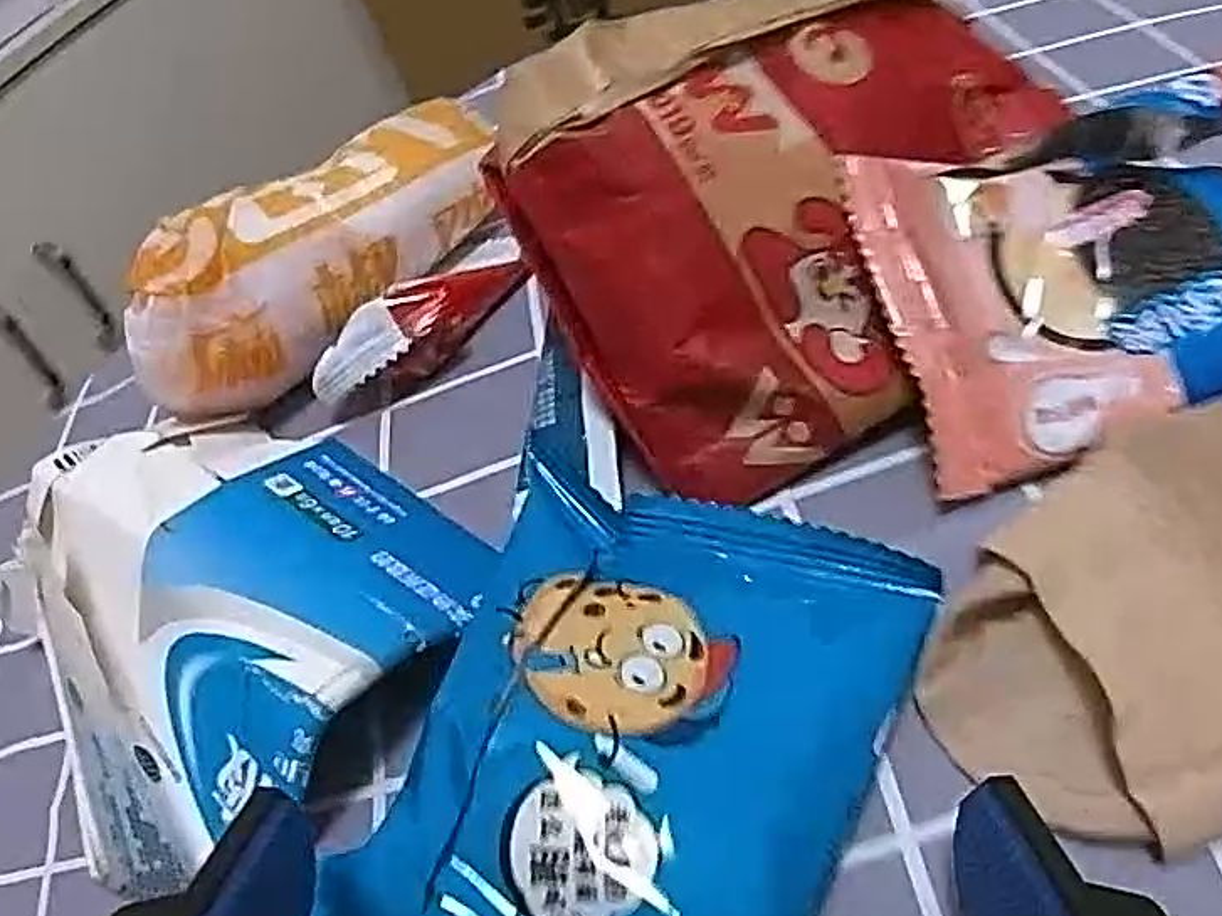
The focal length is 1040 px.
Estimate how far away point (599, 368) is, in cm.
17.8
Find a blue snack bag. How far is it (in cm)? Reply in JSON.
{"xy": [595, 873], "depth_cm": 12.0}
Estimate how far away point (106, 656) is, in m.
0.17
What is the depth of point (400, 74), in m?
1.02
